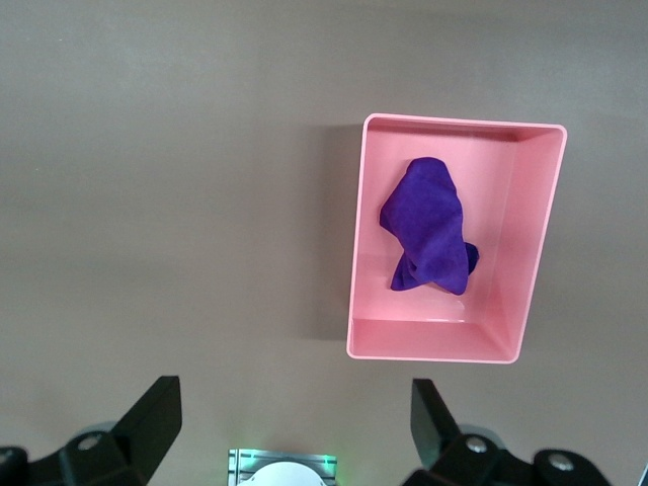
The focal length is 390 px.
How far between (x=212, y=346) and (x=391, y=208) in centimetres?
36.4

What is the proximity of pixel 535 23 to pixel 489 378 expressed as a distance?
0.540 metres

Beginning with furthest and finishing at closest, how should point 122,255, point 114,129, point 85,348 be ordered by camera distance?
point 85,348, point 122,255, point 114,129

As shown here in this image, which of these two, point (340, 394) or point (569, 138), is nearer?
point (569, 138)

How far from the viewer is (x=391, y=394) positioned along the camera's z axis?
0.670 meters

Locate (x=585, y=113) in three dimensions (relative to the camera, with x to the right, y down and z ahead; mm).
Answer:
(362, -183, 542)

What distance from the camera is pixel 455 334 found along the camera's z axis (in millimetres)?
598

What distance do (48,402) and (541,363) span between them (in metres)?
0.843

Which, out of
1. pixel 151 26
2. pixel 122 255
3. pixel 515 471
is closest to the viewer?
pixel 515 471

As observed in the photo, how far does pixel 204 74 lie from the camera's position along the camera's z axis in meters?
0.519

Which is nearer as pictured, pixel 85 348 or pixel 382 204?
pixel 382 204

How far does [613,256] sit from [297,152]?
0.511 m

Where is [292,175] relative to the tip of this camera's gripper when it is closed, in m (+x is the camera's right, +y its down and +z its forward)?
(-0.038, -0.158, 0.396)

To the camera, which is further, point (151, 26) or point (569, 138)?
point (569, 138)

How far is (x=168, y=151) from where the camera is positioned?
0.547 metres

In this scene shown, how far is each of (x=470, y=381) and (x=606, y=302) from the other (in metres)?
0.253

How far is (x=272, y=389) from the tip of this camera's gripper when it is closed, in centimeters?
54.0

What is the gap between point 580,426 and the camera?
27.38 inches

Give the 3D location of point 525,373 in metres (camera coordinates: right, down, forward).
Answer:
(0.340, 0.219, 0.662)

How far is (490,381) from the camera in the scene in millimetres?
665

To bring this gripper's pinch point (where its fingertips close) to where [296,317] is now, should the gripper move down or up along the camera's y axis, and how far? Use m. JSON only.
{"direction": "down", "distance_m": 0.056}

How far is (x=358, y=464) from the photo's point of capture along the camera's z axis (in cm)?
71.4

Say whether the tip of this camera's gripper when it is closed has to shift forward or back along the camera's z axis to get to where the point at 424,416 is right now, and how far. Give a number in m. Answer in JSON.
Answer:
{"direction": "back", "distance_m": 0.035}

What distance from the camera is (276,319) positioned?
626 millimetres

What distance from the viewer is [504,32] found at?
0.511m

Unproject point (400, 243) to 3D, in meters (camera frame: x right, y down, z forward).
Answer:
(0.112, -0.002, 0.593)

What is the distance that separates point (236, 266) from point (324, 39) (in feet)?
1.122
